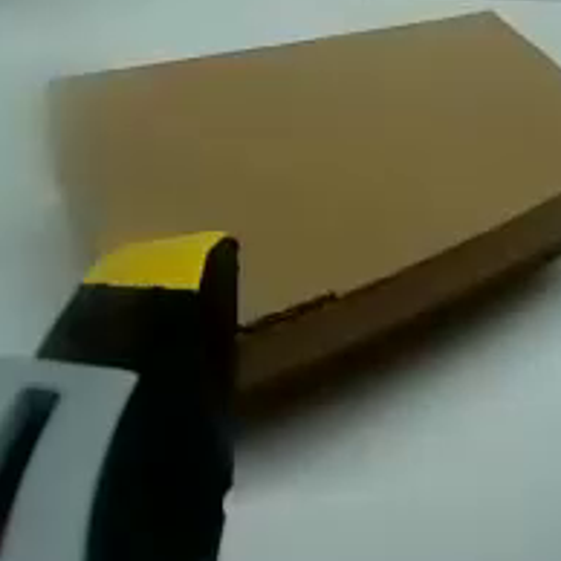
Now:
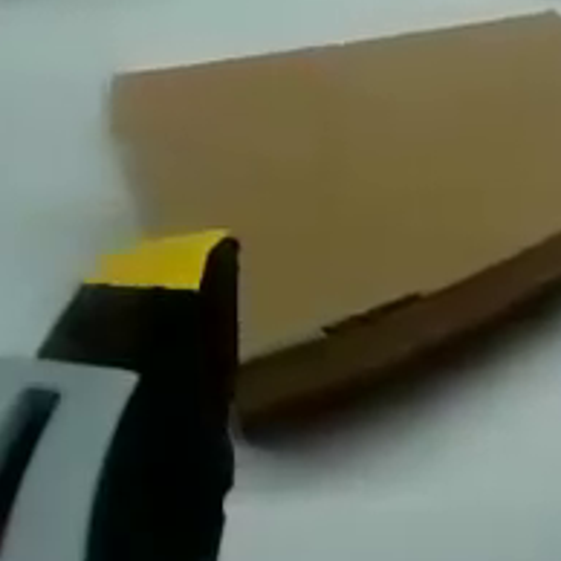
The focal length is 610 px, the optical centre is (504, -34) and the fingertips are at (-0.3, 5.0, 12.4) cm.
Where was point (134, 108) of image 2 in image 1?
[68, 111]
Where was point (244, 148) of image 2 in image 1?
[173, 150]
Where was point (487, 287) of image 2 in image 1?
[404, 289]
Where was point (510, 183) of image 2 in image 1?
[434, 183]
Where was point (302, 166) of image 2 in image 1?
[229, 166]
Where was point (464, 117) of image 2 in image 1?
[391, 117]
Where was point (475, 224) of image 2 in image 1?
[401, 221]
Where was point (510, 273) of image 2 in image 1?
[432, 273]
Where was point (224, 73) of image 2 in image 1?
[161, 75]
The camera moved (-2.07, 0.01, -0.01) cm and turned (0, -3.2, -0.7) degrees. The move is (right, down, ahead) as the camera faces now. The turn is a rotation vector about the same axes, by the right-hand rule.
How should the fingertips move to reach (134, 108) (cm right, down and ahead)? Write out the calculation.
Match in image 1: (68, 111)
Lens distortion: too large to triangulate
Estimated depth ≈ 22.8 cm
Right of the camera ≈ -16.3 cm
Down from the camera ≈ 6.2 cm
From the fingertips = (right, down, depth) - fingertips = (-16.3, 6.2, 22.8) - (-0.3, 5.0, 12.4) = (-16.0, 1.2, 10.4) cm
Between the fingers? no
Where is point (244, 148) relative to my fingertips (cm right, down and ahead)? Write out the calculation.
Match in image 1: (173, 150)
Lens distortion: too large to triangulate
Estimated depth ≈ 23.3 cm
Right of the camera ≈ -11.0 cm
Down from the camera ≈ 7.7 cm
From the fingertips = (right, down, depth) - fingertips = (-11.0, 7.7, 23.3) - (-0.3, 5.0, 12.4) = (-10.7, 2.7, 10.9) cm
Between the fingers? no
